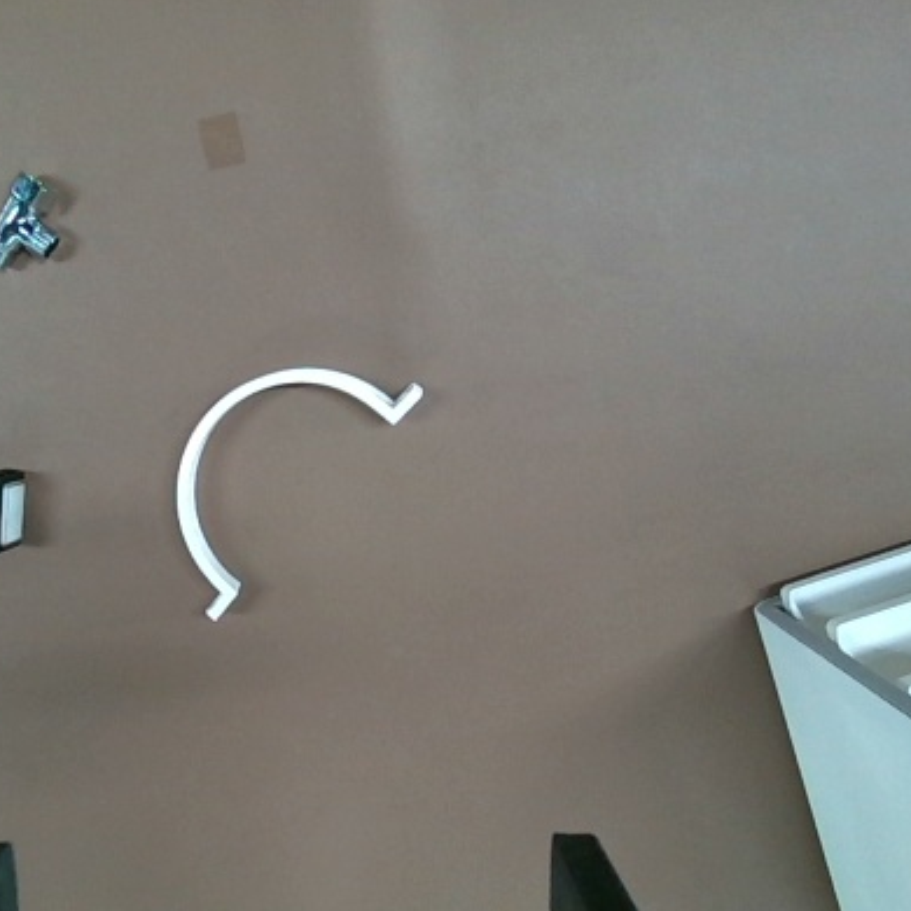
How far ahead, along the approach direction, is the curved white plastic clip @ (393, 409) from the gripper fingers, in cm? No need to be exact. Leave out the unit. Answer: 42
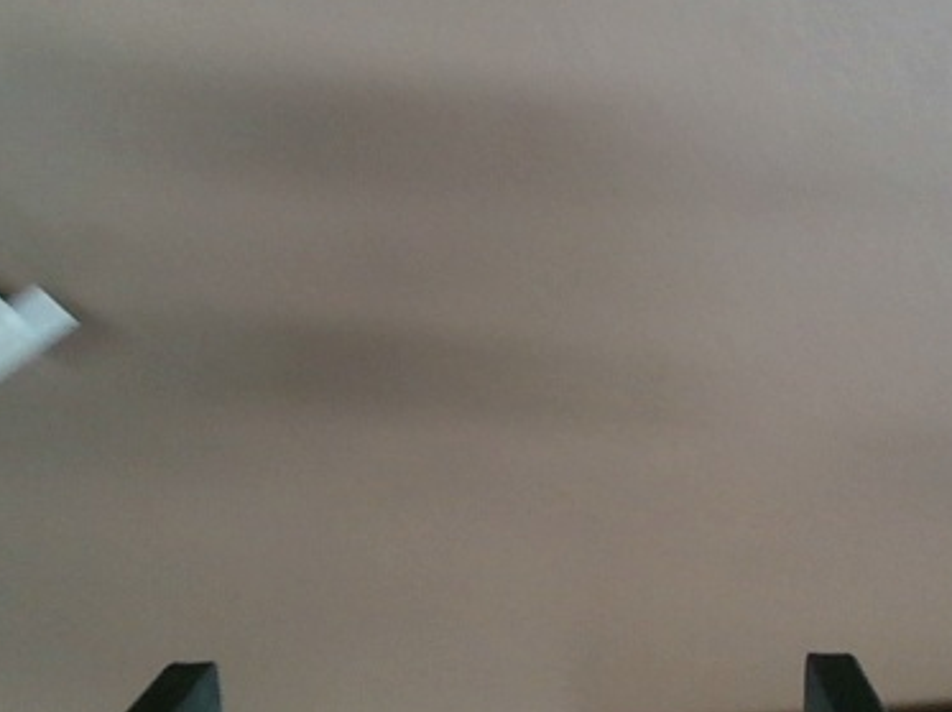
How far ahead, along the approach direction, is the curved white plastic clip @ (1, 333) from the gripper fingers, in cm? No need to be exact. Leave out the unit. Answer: 19
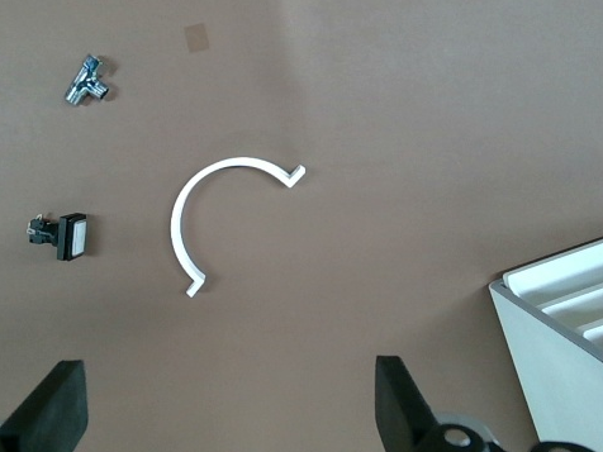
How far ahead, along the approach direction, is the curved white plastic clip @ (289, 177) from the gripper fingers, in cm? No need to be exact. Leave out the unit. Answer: 41
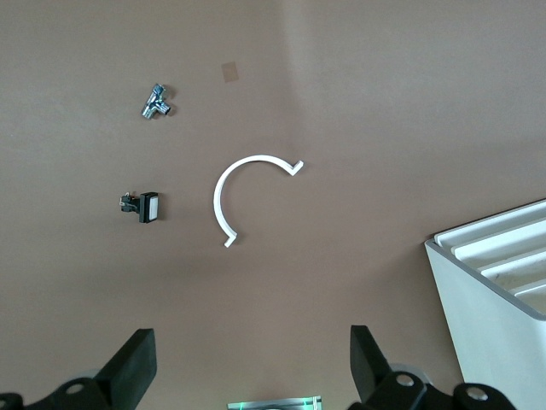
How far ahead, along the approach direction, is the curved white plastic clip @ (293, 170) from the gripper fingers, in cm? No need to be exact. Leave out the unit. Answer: 42
